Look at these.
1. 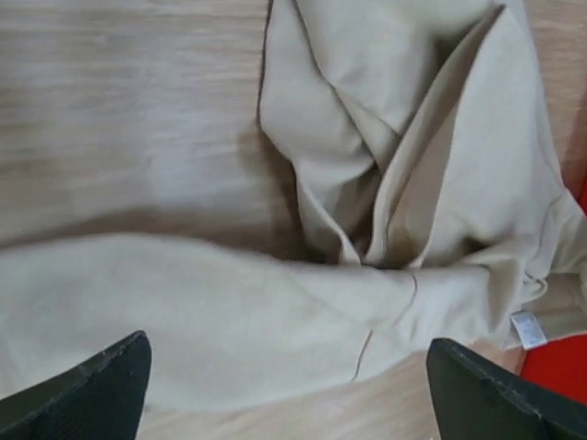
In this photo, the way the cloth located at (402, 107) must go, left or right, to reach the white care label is right.
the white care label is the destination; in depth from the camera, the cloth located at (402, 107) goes farther
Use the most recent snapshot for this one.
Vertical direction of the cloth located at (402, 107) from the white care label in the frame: up
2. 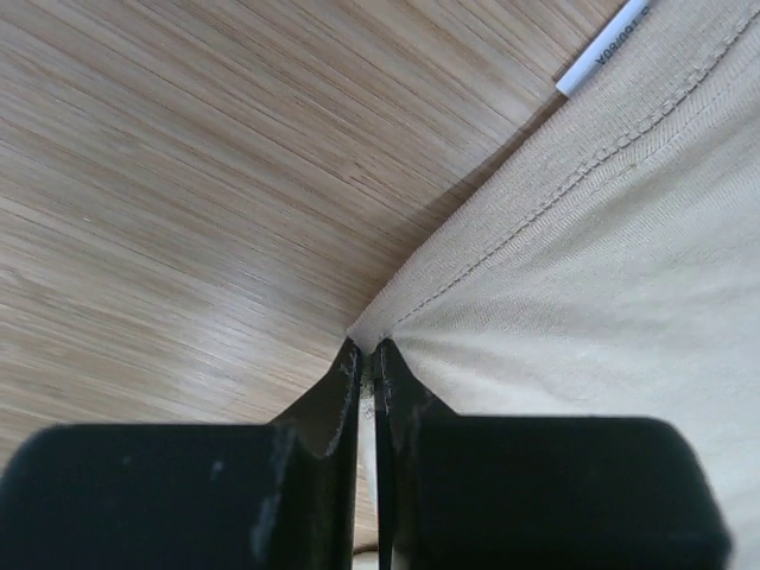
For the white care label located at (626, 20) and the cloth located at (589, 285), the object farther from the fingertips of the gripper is the white care label.
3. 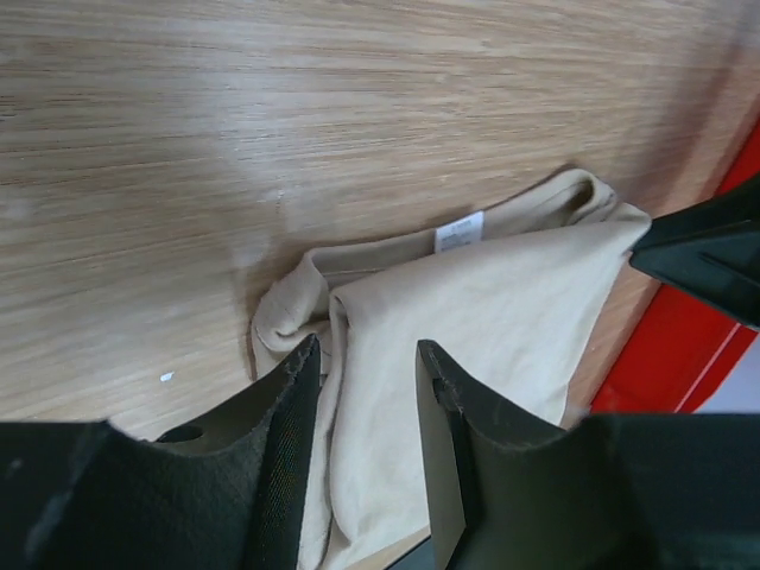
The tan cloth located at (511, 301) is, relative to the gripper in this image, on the right.
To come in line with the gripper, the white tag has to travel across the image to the left.
